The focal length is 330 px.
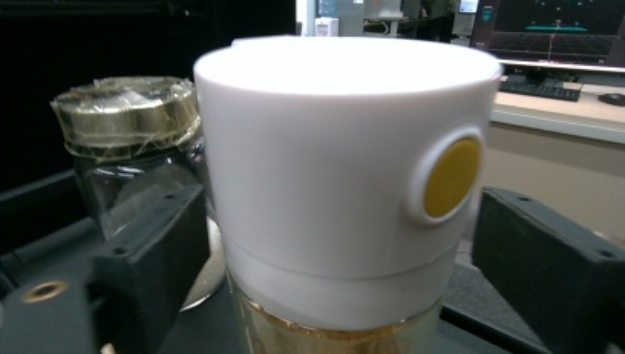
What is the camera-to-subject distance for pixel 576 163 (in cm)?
122.8

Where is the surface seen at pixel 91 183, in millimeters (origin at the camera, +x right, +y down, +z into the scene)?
(-88, 2, 131)

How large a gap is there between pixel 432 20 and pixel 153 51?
4.502 metres

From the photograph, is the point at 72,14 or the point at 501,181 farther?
the point at 501,181

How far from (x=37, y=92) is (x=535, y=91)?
6.001ft

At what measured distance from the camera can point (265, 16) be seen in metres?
1.262

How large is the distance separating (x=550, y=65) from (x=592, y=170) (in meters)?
0.589

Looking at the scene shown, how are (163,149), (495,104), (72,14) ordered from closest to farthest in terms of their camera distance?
1. (163,149)
2. (72,14)
3. (495,104)

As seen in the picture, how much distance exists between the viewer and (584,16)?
4.652 feet

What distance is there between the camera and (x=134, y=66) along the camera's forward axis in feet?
3.978

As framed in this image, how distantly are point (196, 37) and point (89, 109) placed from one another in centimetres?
137.7

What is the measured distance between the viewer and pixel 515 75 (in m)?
1.636

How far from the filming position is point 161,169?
0.437ft

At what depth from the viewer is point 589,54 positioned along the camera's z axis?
145.4 cm

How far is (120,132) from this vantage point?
0.397 feet

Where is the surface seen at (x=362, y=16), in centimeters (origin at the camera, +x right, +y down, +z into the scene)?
(74.9, -242.3, 502.3)

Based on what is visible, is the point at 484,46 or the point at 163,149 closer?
the point at 163,149
